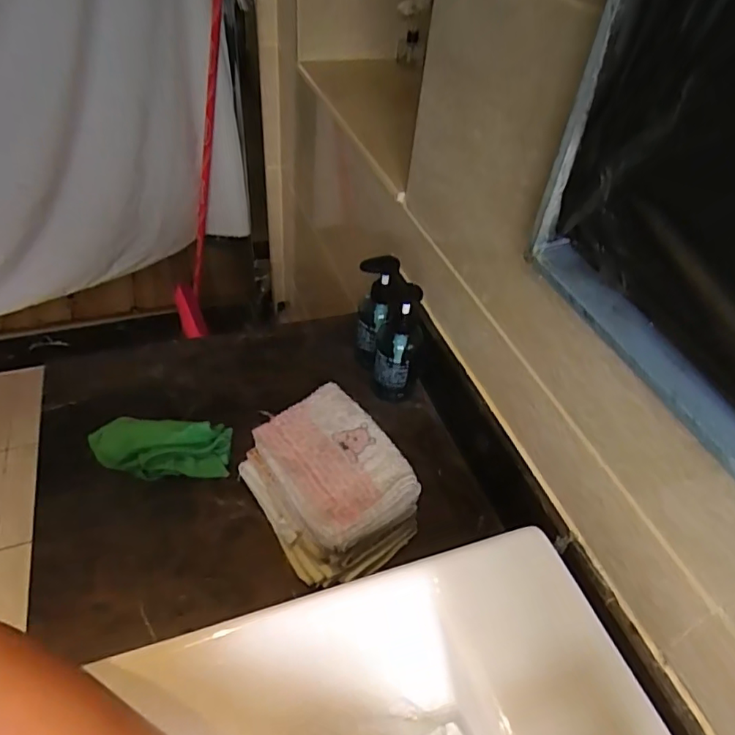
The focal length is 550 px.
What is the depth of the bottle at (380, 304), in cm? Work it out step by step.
Edges: (377, 256), (371, 366)
Actual span: about 15.3 cm
Span in the image = sqrt((377 - 371)^2 + (366 - 256)^2) = 110 px
Distance = focal length * actual span / span in the image = 550 * 15.3 / 110 = 76.5 cm
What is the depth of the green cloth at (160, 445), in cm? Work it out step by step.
Edges: (89, 446), (231, 452)
Actual span: about 17.0 cm
Span in the image = sqrt((231 - 89)^2 + (452 - 446)^2) = 142 px
Distance = focal length * actual span / span in the image = 550 * 17.0 / 142 = 65.8 cm
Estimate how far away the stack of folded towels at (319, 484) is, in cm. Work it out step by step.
Edges: (284, 409), (381, 566)
Actual span: about 20.6 cm
Span in the image = sqrt((381 - 284)^2 + (566 - 409)^2) = 185 px
Distance = focal length * actual span / span in the image = 550 * 20.6 / 185 = 61.2 cm
